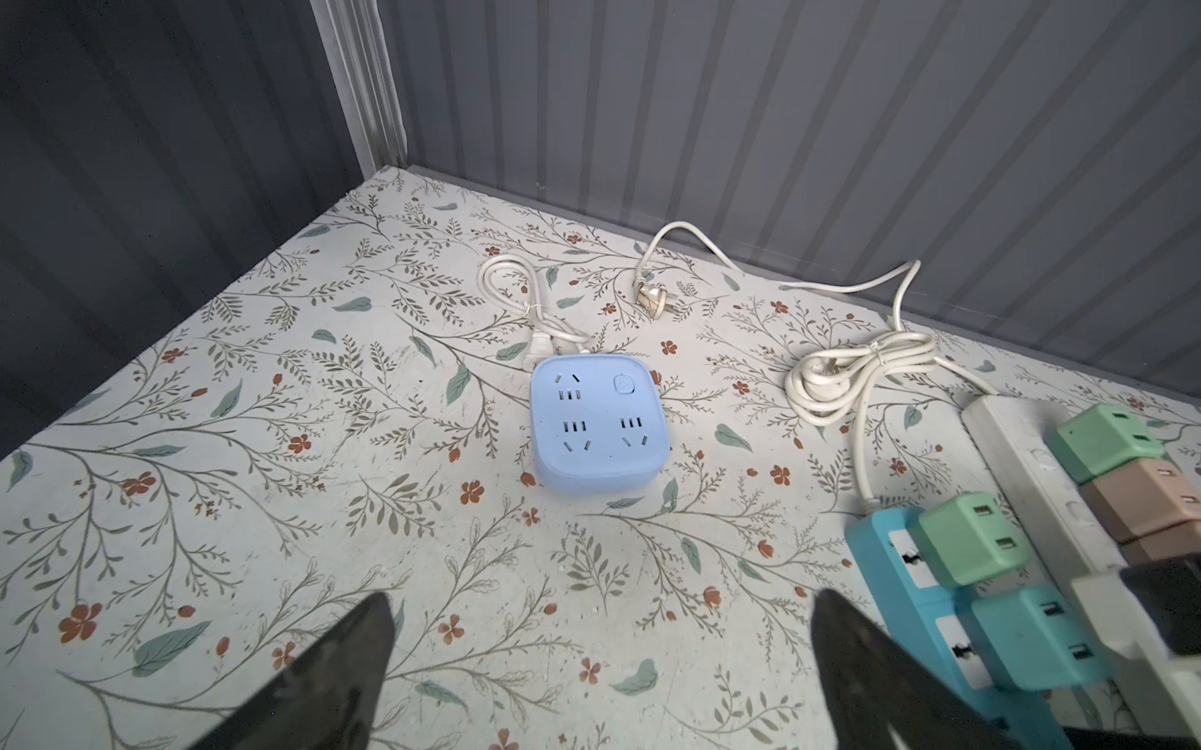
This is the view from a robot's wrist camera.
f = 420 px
3D dist the light blue round socket block at pixel x=602, y=444 to the teal power strip at pixel x=915, y=605	21.4cm
breadth of the light blue round socket block at pixel x=602, y=444	9.8cm
